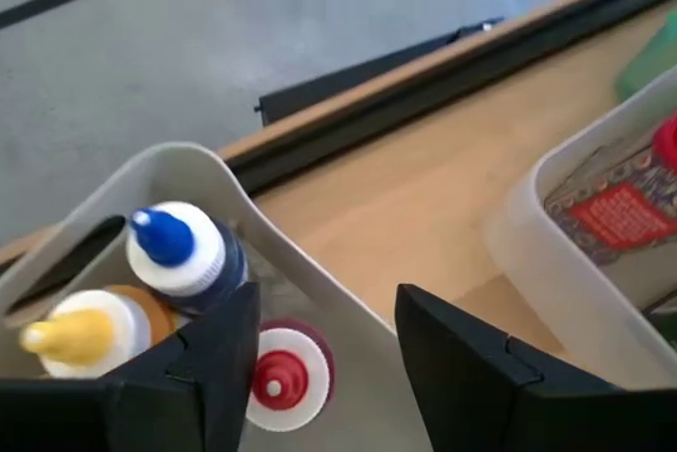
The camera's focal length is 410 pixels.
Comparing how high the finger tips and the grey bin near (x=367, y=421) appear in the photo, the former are higher.
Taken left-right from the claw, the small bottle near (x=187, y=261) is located 0.04 m left.
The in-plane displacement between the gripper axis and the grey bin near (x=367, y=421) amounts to 0.03 m right and 0.10 m down.
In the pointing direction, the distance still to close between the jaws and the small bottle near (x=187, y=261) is 0.01 m.
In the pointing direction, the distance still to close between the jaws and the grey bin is 0.05 m.
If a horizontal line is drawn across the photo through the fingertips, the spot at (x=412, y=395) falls below it.
